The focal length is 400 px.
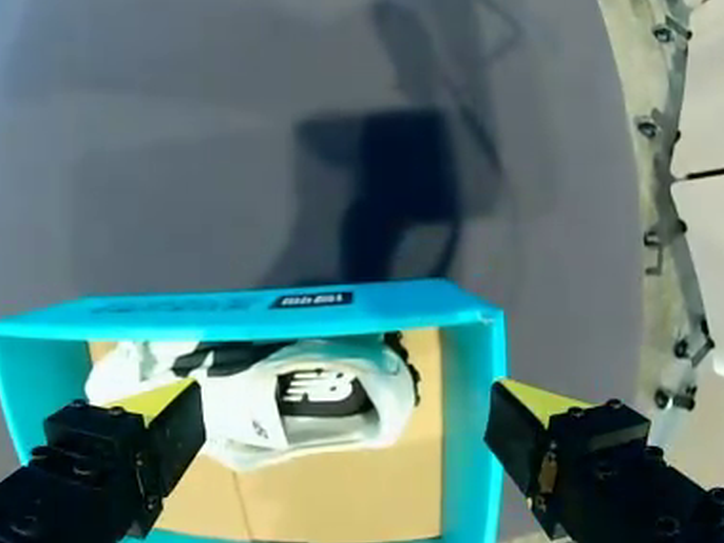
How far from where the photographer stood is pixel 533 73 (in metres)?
0.34

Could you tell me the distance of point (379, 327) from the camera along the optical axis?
0.21m

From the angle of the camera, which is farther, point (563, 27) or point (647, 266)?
point (647, 266)

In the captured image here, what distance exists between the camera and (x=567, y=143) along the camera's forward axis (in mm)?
345

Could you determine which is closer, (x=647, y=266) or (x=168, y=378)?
(x=168, y=378)

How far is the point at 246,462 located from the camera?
256mm

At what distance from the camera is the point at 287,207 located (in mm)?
344

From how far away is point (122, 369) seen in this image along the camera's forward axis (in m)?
0.26

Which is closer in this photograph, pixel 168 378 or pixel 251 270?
pixel 168 378

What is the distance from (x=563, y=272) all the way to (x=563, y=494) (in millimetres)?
330

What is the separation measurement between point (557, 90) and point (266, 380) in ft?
1.22

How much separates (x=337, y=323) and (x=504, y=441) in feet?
0.41

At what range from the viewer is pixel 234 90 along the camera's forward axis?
332 millimetres

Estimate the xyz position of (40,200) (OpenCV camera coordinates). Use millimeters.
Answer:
(-355, -69, 335)

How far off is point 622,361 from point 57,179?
645 mm

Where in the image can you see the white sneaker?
[285,405]

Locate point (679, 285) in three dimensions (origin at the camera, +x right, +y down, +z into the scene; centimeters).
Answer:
(118.9, 8.7, 116.2)

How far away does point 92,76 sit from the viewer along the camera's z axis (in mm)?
324
